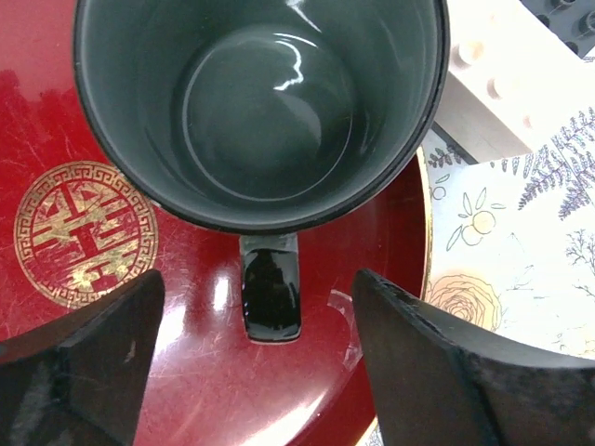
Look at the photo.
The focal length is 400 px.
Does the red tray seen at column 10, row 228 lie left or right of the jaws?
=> I'm going with left.
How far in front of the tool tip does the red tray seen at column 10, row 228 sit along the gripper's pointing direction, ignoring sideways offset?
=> It's 4.0 cm.
